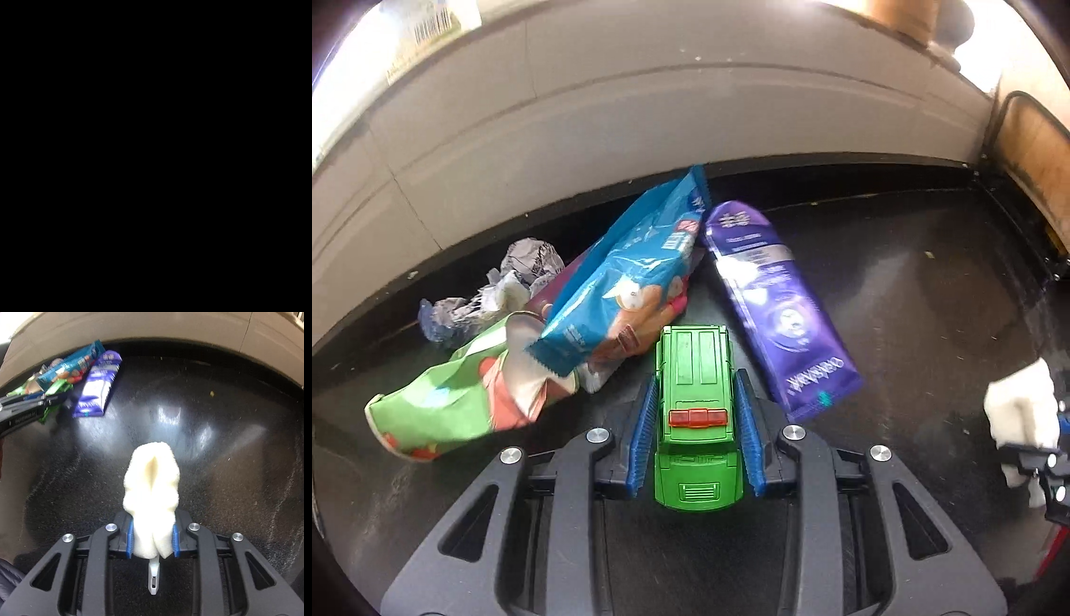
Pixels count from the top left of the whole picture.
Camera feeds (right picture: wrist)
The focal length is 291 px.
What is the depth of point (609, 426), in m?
0.083
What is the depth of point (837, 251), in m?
0.196
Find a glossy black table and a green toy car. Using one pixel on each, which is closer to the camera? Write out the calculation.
Glossy black table: pixel (904, 307), depth ~ 16.8 cm
Green toy car: pixel (697, 412), depth ~ 9.7 cm
Depths: 9.7 < 16.8
Closer: green toy car
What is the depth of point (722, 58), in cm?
12.5
